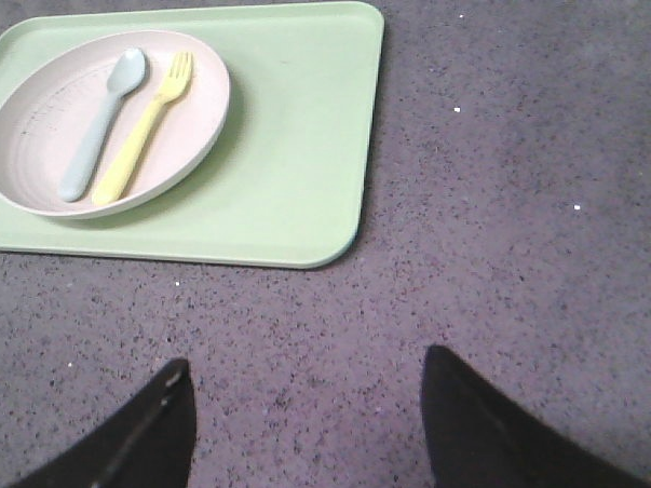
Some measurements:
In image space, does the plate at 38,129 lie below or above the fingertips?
Above
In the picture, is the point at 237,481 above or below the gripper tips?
Below
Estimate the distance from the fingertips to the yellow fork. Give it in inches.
12.8 inches
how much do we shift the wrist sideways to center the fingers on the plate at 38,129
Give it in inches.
Left: 9.2 inches
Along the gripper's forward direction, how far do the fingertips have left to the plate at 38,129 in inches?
14.5 inches
